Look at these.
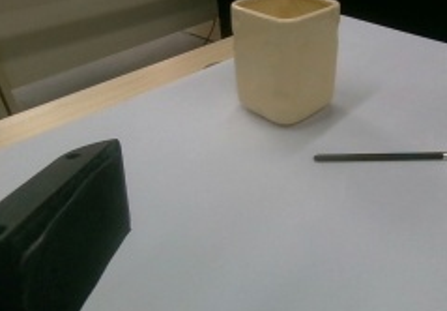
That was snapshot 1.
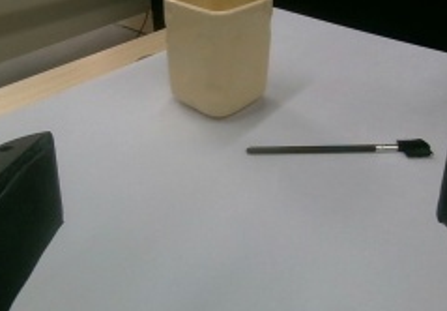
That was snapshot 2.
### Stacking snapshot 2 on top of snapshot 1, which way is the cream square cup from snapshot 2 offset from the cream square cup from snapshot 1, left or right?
Left

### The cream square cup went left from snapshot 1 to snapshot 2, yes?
Yes

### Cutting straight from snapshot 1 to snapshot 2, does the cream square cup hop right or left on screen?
Left

